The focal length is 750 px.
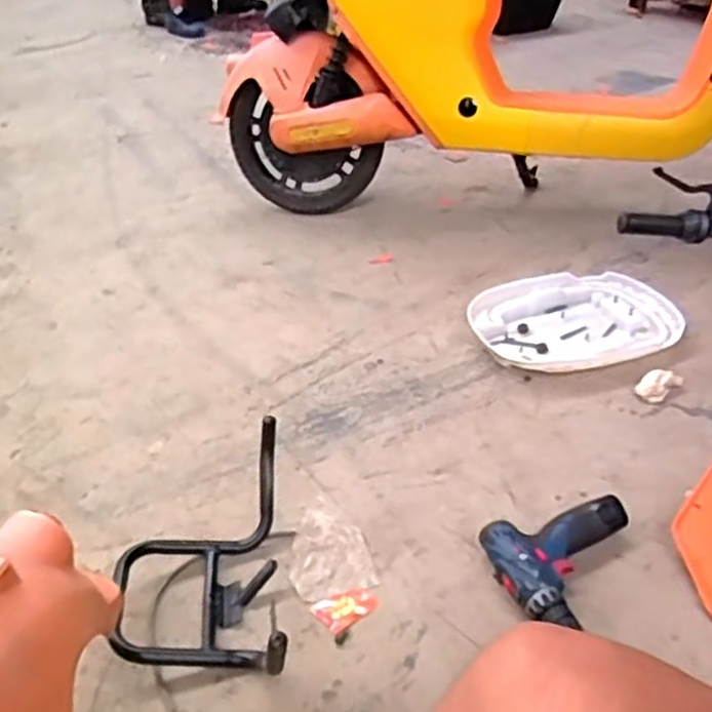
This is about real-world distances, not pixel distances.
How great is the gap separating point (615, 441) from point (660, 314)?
0.320 meters

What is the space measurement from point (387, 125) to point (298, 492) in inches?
33.39

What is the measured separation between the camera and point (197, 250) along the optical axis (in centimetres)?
163.1

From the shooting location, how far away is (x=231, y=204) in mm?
1808

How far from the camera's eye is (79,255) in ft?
5.524

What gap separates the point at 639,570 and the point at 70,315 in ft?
3.664

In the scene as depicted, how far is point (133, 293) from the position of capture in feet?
5.015

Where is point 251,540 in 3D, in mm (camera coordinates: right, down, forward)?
(-131, 231, 946)

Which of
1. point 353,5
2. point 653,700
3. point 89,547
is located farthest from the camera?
point 353,5

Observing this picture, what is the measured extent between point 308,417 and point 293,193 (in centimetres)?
75.3

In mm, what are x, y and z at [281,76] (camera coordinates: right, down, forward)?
(-157, -591, 1594)

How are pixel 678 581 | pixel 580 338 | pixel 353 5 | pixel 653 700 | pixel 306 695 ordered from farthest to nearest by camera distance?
1. pixel 353 5
2. pixel 580 338
3. pixel 678 581
4. pixel 306 695
5. pixel 653 700

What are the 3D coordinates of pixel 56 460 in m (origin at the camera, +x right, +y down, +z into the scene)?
(-0.447, 0.156, 1.127)

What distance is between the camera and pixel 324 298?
4.759 feet

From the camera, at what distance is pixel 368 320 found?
1381mm

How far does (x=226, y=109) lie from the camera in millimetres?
1666

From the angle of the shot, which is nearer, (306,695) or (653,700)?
(653,700)

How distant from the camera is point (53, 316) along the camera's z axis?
4.833 feet

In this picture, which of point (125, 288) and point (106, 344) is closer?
point (106, 344)

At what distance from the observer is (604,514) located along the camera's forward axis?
926 millimetres

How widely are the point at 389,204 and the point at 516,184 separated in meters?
0.316

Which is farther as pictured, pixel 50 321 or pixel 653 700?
pixel 50 321

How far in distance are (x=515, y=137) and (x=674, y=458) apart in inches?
29.31
